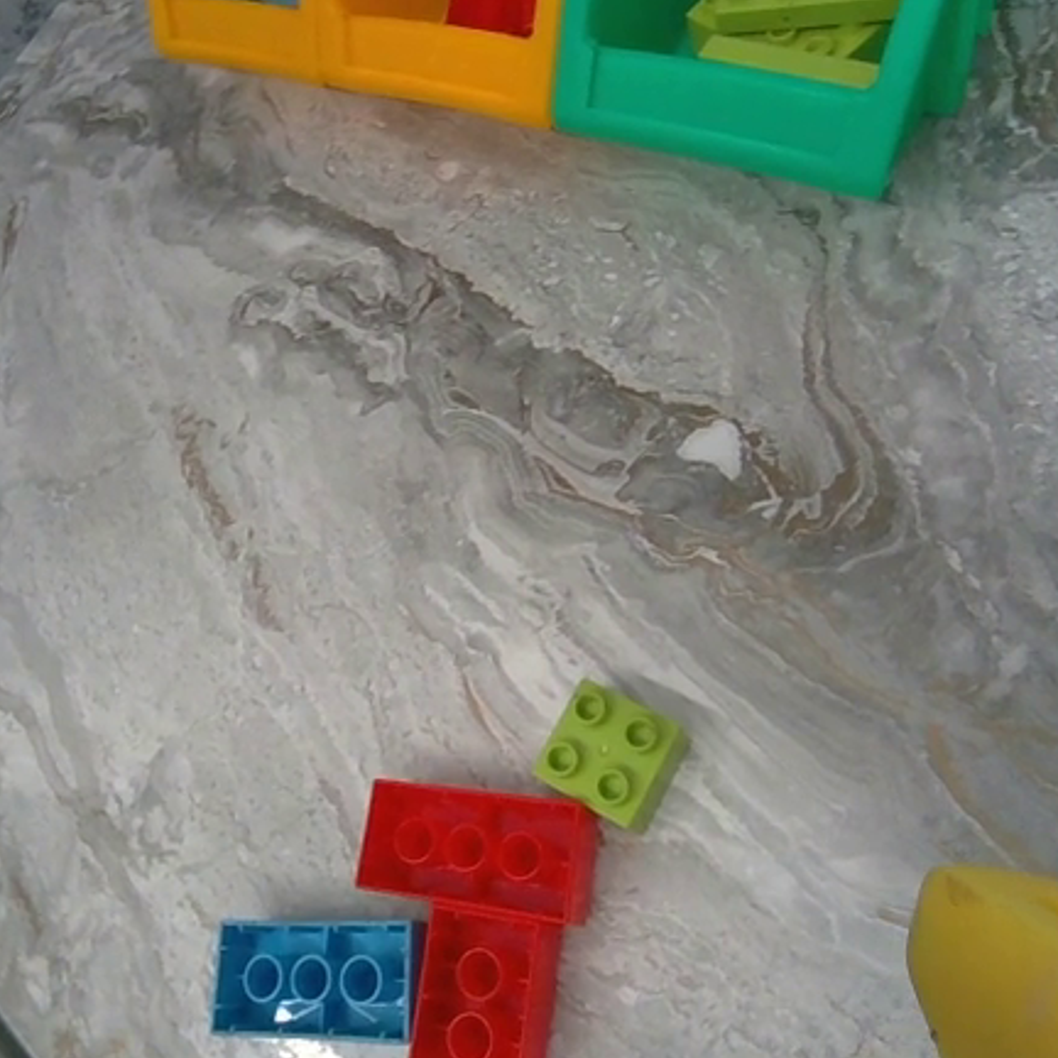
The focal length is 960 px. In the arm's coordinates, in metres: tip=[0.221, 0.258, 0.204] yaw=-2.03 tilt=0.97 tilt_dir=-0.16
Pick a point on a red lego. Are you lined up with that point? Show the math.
Red lego: at (468, 851)
Going straight down, the gripper lands at: (731, 990)
Gap right in the image ≈ -0.065 m
Gap up in the image ≈ 0.038 m
Image right, in the arm's axes = (cos(yaw), sin(yaw)) = (cos(-2.03), sin(-2.03)) = (-0.443, -0.896)
Image up, in the arm's axes = (-sin(yaw), cos(yaw)) = (0.896, -0.443)
Move = gap right * image right + gap up * image up = -0.065 * (-0.443, -0.896) + 0.038 * (0.896, -0.443) = (0.063, 0.041) m
Goal = tip + move = (0.221, 0.258) + (0.063, 0.041) = (0.284, 0.299) m
Distance to move = sqrt(0.063^2 + 0.041^2) = 0.075 m
Lined up (within 0.02 m)? 0.075 >= 0.02, so no
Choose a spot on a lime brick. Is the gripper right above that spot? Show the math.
Lime brick: at (611, 753)
Going straight down, the gripper lands at: (731, 990)
Gap right in the image ≈ -0.021 m
Gap up in the image ≈ 0.060 m
Image right, in the arm's axes = (cos(yaw), sin(yaw)) = (cos(-2.03), sin(-2.03)) = (-0.443, -0.896)
Image up, in the arm's axes = (-sin(yaw), cos(yaw)) = (0.896, -0.443)
Move = gap right * image right + gap up * image up = -0.021 * (-0.443, -0.896) + 0.060 * (0.896, -0.443) = (0.063, -0.008) m
Goal = tip + move = (0.221, 0.258) + (0.063, -0.008) = (0.284, 0.250) m
Distance to move = sqrt(0.063^2 + (-0.008)^2) = 0.064 m
Lined up (within 0.02 m)? 0.064 >= 0.02, so no
